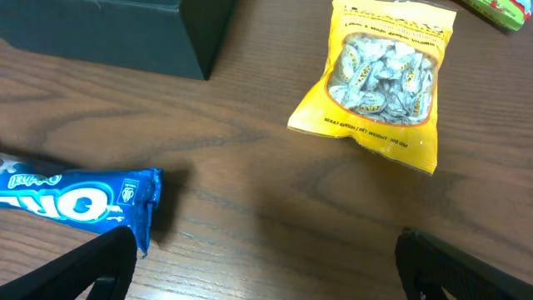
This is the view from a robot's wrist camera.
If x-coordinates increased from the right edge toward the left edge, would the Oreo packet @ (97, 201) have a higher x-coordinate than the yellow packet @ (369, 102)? Yes
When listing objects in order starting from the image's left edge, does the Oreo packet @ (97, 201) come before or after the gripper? Before
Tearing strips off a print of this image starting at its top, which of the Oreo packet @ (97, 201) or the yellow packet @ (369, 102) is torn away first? The yellow packet
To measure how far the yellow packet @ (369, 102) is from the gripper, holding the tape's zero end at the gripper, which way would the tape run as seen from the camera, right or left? Right
